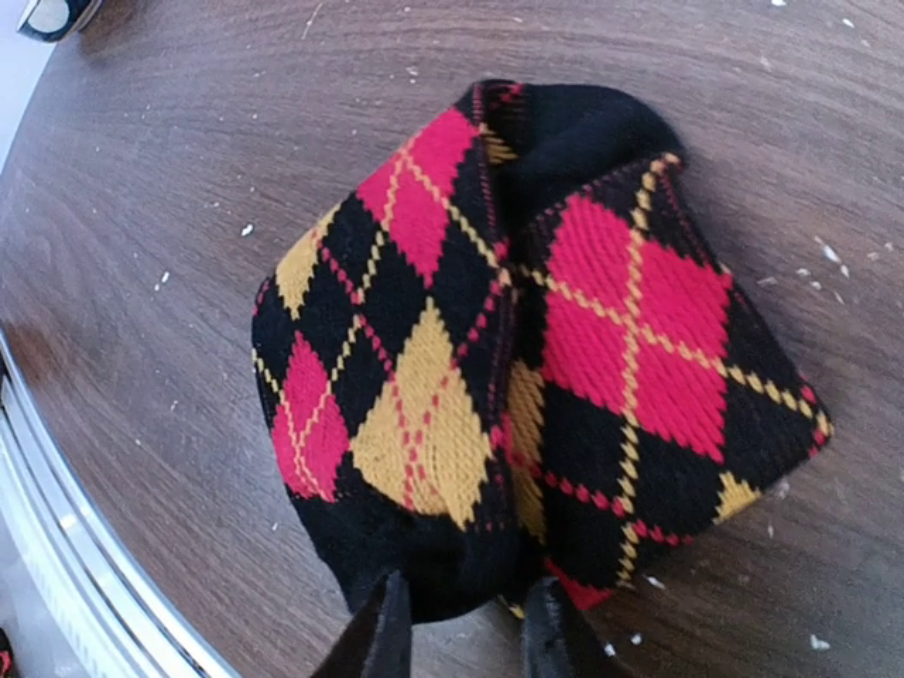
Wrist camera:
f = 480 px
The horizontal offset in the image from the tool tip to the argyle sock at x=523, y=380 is 1.1 cm right.
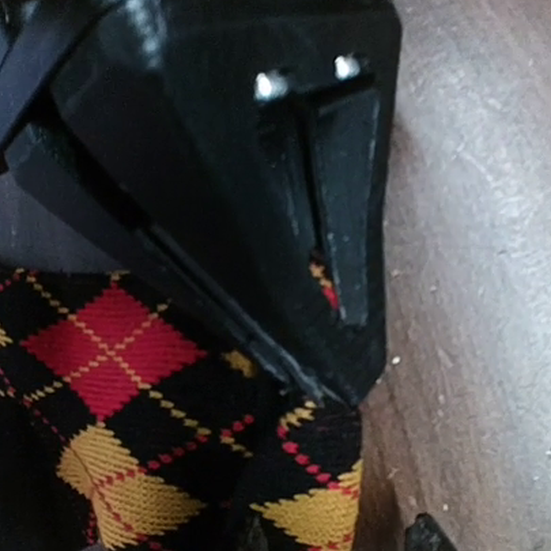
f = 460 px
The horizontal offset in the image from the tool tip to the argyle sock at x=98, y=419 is 6.0 cm left.
